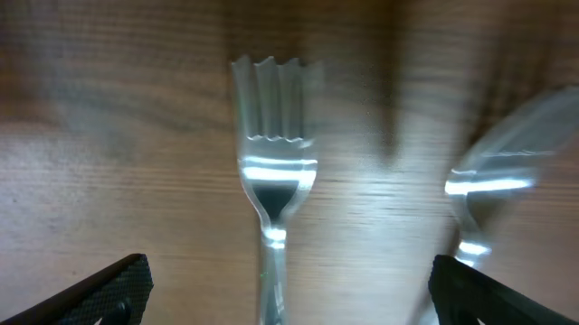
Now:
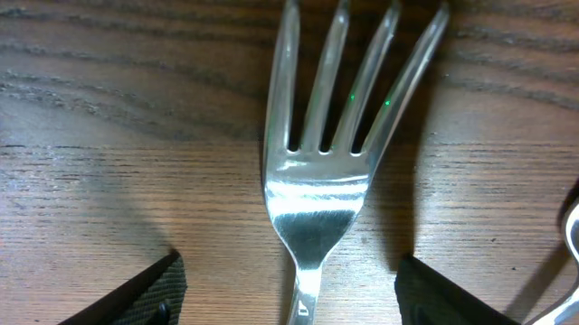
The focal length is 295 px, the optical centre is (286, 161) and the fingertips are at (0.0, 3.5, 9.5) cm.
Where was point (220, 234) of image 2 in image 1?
[213, 201]
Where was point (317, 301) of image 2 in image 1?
[285, 259]
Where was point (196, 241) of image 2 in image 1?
[196, 207]
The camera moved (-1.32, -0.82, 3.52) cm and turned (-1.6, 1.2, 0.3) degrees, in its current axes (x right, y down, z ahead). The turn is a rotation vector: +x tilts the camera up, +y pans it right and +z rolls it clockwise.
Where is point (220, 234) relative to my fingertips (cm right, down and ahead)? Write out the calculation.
Same point in image 1: (213, 201)
Lens distortion: small
Corrected for the turn = (213, 201) rotated by (1.6, -1.2, -0.3) degrees = (207, 193)
Parallax in y = 193 - 234 = -41 px
Pixels from centre = 193 - 161 = 32 px
Depth = (focal length * move down - pixels from centre * move ahead) / parallax = (295 * (-0.82) - 32 * 3.52) / (-41) = (-241.9 - 112.64) / (-41) = -354.54 / (-41) = 8.6 cm
Right of the camera = (x - centre x) * depth / focal length = (220 - 286) * 8.6 / 295 = -1.9 cm
Down from the camera = (y - centre y) * depth / focal length = (234 - 161) * 8.6 / 295 = 2.1 cm
Offset = (right, down, depth) - fingertips = (-1.9, 2.1, 8.6) - (0.0, 3.5, 9.5) = (-1.9, -1.4, -0.9) cm
Between the fingers? maybe
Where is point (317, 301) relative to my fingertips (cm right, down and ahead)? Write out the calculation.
Same point in image 1: (285, 259)
Lens distortion: small
Corrected for the turn = (285, 259) rotated by (1.6, -1.2, -0.3) degrees = (279, 250)
Parallax in y = 250 - 301 = -51 px
Pixels from centre = 250 - 161 = 89 px
Depth = (focal length * move down - pixels from centre * move ahead) / parallax = (295 * (-0.82) - 89 * 3.52) / (-51) = (-241.9 - 313.28) / (-51) = -555.18 / (-51) = 10.9 cm
Right of the camera = (x - centre x) * depth / focal length = (317 - 286) * 10.9 / 295 = 1.1 cm
Down from the camera = (y - centre y) * depth / focal length = (301 - 161) * 10.9 / 295 = 5.2 cm
Offset = (right, down, depth) - fingertips = (1.1, 5.2, 10.9) - (0.0, 3.5, 9.5) = (1.1, 1.7, 1.4) cm
Between the fingers? no
